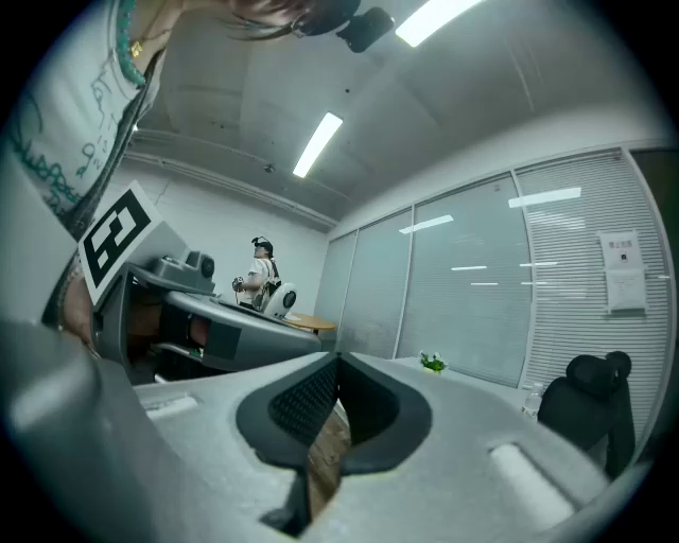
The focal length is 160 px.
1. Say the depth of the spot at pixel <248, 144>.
2.50 metres or so.
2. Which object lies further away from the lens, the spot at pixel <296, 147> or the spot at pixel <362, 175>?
I think the spot at pixel <362, 175>.
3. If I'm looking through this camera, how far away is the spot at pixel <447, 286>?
It's roughly 1.26 metres from the lens.
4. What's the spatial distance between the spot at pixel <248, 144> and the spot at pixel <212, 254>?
~2.35 metres
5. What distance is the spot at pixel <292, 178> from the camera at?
Maybe 3.23 metres.
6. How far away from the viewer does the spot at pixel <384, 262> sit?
Approximately 2.02 metres.
